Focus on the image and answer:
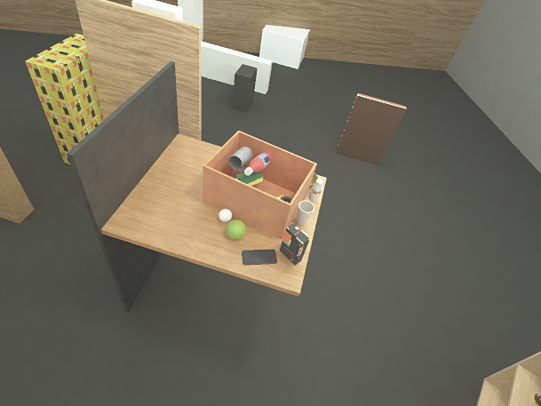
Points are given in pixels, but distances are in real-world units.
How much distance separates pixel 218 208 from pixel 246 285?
782 millimetres

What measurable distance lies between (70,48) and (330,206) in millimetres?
2094

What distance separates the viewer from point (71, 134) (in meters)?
2.363

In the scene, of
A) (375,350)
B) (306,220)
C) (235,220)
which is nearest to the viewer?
(235,220)

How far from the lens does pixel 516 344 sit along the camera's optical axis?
2.150m

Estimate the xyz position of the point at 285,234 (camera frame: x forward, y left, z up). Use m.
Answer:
(1.357, -0.059, -0.127)

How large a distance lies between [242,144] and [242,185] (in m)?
0.335

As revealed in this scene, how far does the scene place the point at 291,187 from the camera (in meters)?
1.670

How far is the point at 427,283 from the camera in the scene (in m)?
2.358

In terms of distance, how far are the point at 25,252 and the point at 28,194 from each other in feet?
1.645

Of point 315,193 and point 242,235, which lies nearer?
point 242,235

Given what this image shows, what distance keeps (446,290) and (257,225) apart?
1.603 metres

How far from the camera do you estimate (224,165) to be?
1598 millimetres

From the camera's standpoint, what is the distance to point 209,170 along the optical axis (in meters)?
1.404

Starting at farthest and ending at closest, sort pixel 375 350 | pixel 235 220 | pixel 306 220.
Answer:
pixel 375 350 > pixel 306 220 > pixel 235 220

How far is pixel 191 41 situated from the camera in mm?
1926

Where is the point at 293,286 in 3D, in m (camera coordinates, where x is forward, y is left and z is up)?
(1.340, -0.090, -0.328)

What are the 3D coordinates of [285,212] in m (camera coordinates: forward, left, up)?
(1.365, -0.060, -0.039)

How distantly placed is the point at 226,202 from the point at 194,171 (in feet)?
1.017

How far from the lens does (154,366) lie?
1754 millimetres

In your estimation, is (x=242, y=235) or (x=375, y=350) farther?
(x=375, y=350)

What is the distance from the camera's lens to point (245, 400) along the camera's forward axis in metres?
1.714
